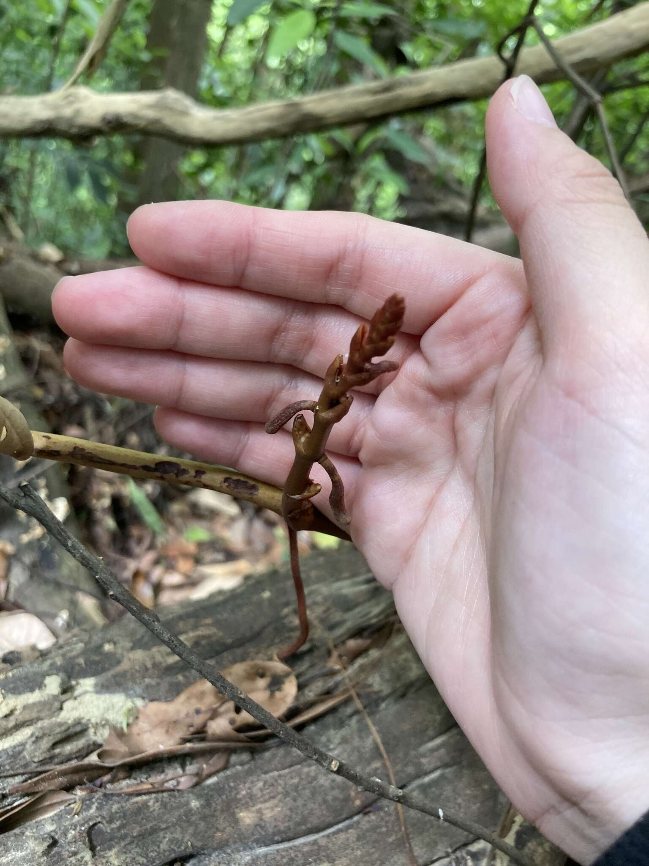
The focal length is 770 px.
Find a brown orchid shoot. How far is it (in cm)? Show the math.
Position in the image: (320, 432)
Edge pixels: (279, 656), (393, 294)
Apparent span = sqrt((393 - 279)^2 + (656 - 294)^2) = 380 px
Physical span: about 7.9 cm
Depth = focal length * physical span / apparent span = 770 * 7.9 / 380 = 16.0 cm
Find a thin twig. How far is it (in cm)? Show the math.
Position in the image: (593, 99)
Edge pixels: (534, 19), (631, 204)
Apparent span = sqrt((631 - 534)^2 + (204 - 19)^2) = 209 px
Physical span: about 6.9 cm
Depth = focal length * physical span / apparent span = 770 * 6.9 / 209 = 25.4 cm
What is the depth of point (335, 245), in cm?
20.9
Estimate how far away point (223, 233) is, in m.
0.203
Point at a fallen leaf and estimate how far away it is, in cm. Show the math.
Position in the image: (112, 763)
Edge pixels: (0, 776), (262, 745)
Apparent span = sqrt((262 - 0)^2 + (776 - 745)^2) = 264 px
Physical span: about 6.4 cm
Depth = focal length * physical span / apparent span = 770 * 6.4 / 264 = 18.7 cm
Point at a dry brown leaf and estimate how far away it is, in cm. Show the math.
Position in the image: (171, 719)
Edge pixels: (124, 745), (217, 692)
Apparent span = sqrt((217 - 124)^2 + (745 - 692)^2) = 107 px
Physical span: about 2.8 cm
Depth = focal length * physical span / apparent span = 770 * 2.8 / 107 = 20.1 cm
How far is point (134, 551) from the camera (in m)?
0.333
